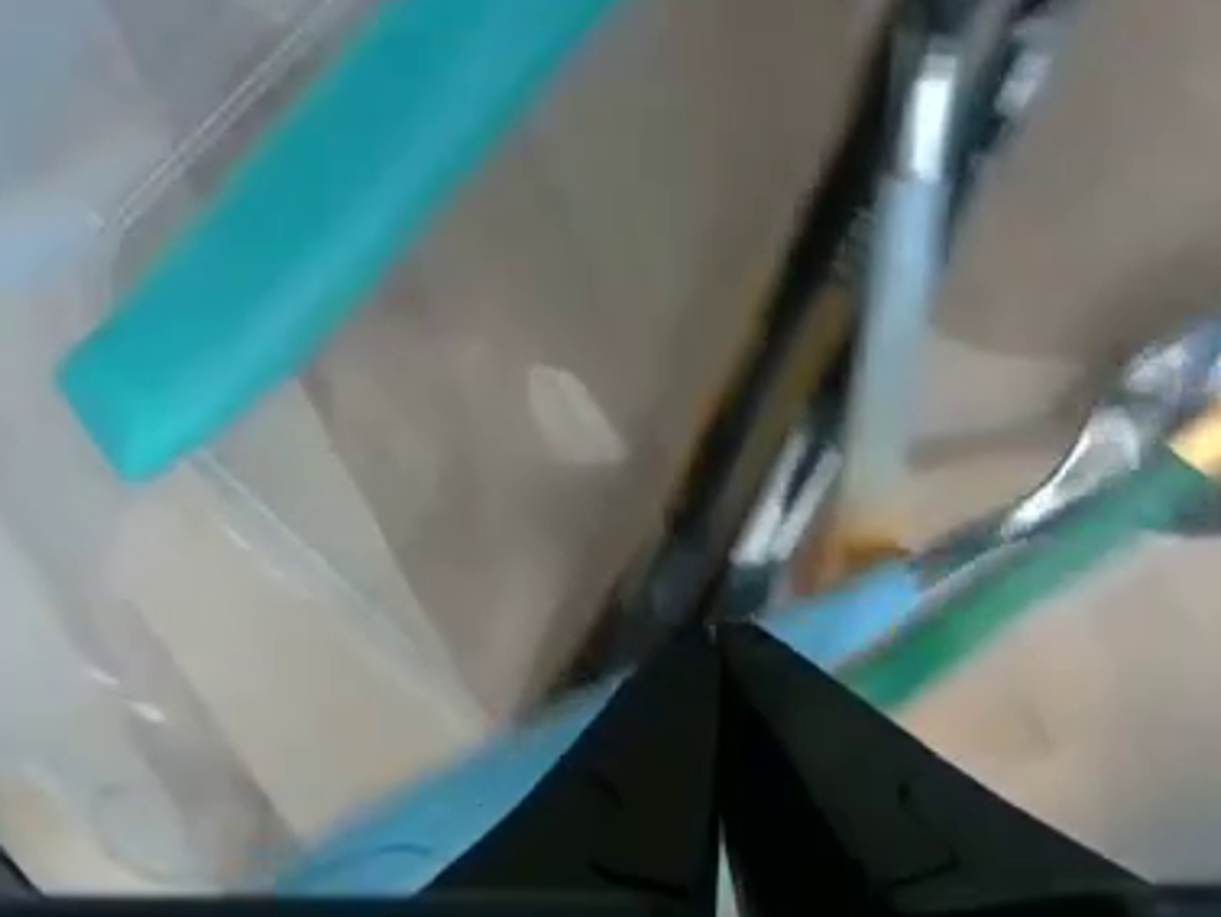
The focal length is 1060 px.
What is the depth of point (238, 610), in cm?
16.1
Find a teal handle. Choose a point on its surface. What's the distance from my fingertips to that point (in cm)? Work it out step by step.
Where the fingertips would meet: at (735, 683), depth: about 10.9 cm
Teal handle: at (273, 267), depth: about 12.6 cm
Ahead = object depth - fingertip depth = 12.6 - 10.9 = 1.7 cm
Right of the fingertips: about -5.4 cm
Down from the fingertips: about -4.7 cm
Straight-line distance = sqrt(ahead^2 + right^2 + down^2) = sqrt(1.7^2 + (-5.4)^2 + (-4.7)^2) = 7.4 cm
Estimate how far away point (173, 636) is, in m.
0.165
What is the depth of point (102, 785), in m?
0.181
